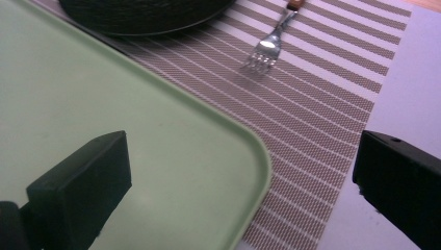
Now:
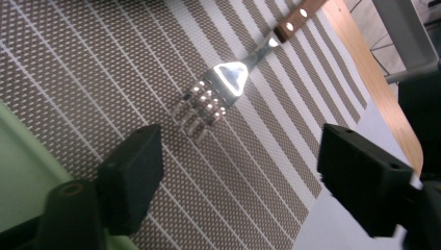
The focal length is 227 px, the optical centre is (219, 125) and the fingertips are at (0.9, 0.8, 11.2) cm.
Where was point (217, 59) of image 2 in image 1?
[258, 40]
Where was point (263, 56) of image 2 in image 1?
[287, 25]
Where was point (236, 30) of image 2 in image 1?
[263, 21]
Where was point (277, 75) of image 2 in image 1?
[303, 30]
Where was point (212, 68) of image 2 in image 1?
[256, 45]
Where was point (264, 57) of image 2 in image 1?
[288, 25]
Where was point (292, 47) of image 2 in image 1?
[309, 10]
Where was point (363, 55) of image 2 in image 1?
out of view
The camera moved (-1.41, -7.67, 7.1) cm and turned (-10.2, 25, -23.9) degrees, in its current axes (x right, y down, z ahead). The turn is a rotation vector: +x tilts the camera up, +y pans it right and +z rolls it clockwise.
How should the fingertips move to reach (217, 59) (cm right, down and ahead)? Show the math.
Match in image 1: (258, 40)
Lens distortion: small
Without the rotation = (258, 40) rotated by (10.2, -25, 23.9) degrees = (202, -3)
Disparity in y = -3 - 59 = -62 px
Pixels from centre = -3 - 125 = -128 px
Depth = (focal length · move down - pixels from centre · move ahead) / disparity = (227 · (-7.67) - (-128) · 7.1) / (-62) = (-1741.09 - (-908.8)) / (-62) = -832.29 / (-62) = 13.4 cm
Right of the camera = (x - centre x) · depth / focal length = (217 - 219) · 13.4 / 227 = -0.1 cm
Down from the camera = (y - centre y) · depth / focal length = (59 - 125) · 13.4 / 227 = -3.9 cm
Offset = (right, down, depth) - fingertips = (-0.1, -3.9, 13.4) - (0.9, 0.8, 11.2) = (-1.0, -4.7, 2.2) cm
Between the fingers? no
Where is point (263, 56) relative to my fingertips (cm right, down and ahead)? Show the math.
Match in image 1: (287, 25)
Lens distortion: small
Without the rotation = (287, 25) rotated by (10.2, -25, 23.9) degrees = (233, 0)
Disparity in y = 0 - 56 = -56 px
Pixels from centre = 0 - 125 = -125 px
Depth = (focal length · move down - pixels from centre · move ahead) / disparity = (227 · (-7.67) - (-125) · 7.1) / (-56) = (-1741.09 - (-887.5)) / (-56) = -853.59 / (-56) = 15.2 cm
Right of the camera = (x - centre x) · depth / focal length = (263 - 219) · 15.2 / 227 = 2.9 cm
Down from the camera = (y - centre y) · depth / focal length = (56 - 125) · 15.2 / 227 = -4.6 cm
Offset = (right, down, depth) - fingertips = (2.9, -4.6, 15.2) - (0.9, 0.8, 11.2) = (2.0, -5.4, 4.0) cm
Between the fingers? no
